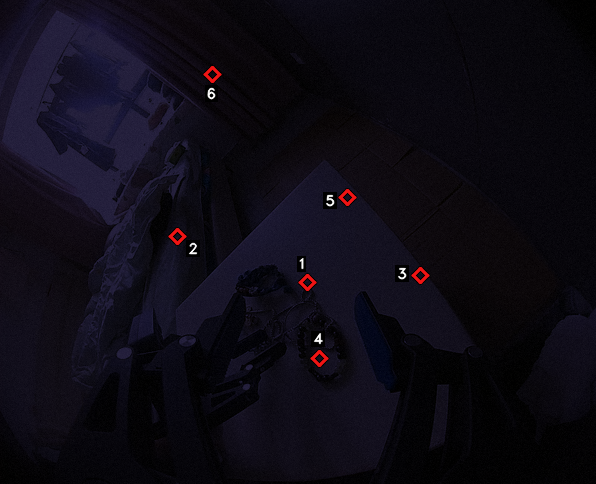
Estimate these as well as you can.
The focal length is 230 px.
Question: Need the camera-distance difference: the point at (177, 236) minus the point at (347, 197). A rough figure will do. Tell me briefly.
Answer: It's 0.41 meters deeper.

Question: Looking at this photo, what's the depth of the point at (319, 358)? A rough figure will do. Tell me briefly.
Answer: Its depth is about 0.21 meters.

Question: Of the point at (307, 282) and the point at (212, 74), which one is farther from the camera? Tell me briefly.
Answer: The point at (212, 74) is the farther one.

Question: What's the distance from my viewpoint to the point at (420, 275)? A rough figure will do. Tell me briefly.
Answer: Roughly 0.18 meters.

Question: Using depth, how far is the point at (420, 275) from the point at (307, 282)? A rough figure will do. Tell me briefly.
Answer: About 0.13 meters, straight-line.

